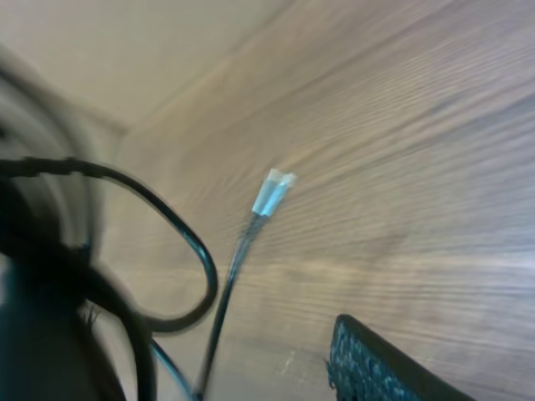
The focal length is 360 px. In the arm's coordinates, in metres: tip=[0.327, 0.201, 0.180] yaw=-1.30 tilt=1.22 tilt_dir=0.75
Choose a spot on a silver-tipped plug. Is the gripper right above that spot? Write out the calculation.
Silver-tipped plug: at (279, 182)
Spot straight below the gripper: (492, 381)
Offset right in the picture ≈ -0.138 m
Offset up in the picture ≈ 0.207 m
Picture right, in the arm's axes = (cos(yaw), sin(yaw)) = (cos(-1.30), sin(-1.30)) = (0.267, -0.964)
Picture up, in the arm's axes = (-sin(yaw), cos(yaw)) = (0.964, 0.267)
Move = offset right * picture right + offset up * picture up = -0.138 * (0.267, -0.964) + 0.207 * (0.964, 0.267) = (0.163, 0.188) m
Target = tip + move = (0.327, 0.201) + (0.163, 0.188) = (0.490, 0.389) m
Distance to move = sqrt(0.163^2 + 0.188^2) = 0.249 m
Lined up (within 0.02 m)? 0.249 >= 0.02, so no
